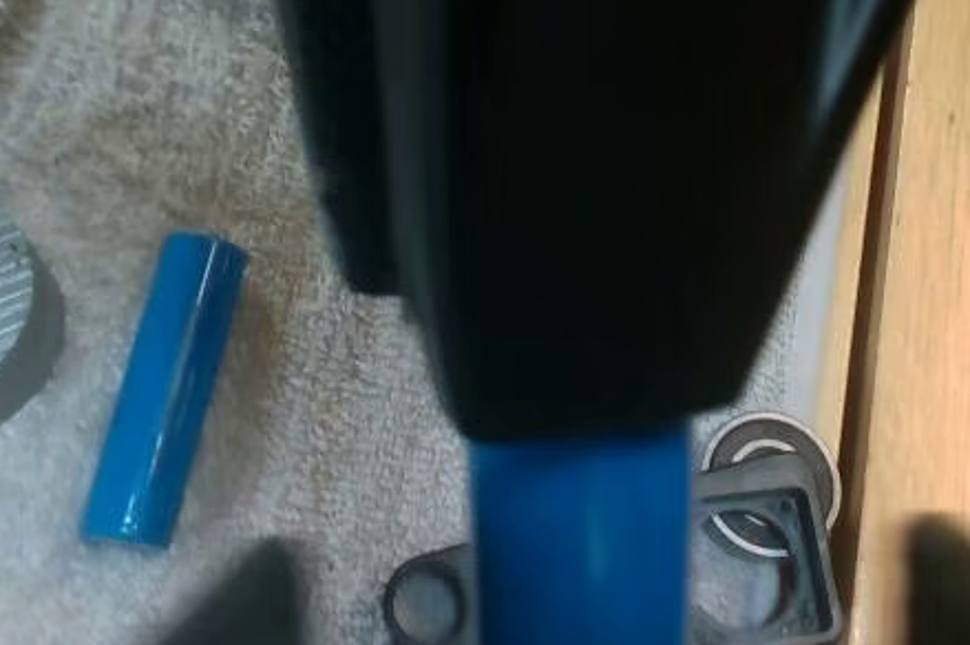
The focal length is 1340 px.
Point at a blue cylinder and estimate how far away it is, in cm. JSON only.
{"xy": [184, 332], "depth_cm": 28.1}
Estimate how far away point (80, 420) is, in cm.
28.5
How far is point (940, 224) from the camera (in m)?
0.33
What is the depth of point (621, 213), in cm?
7.6
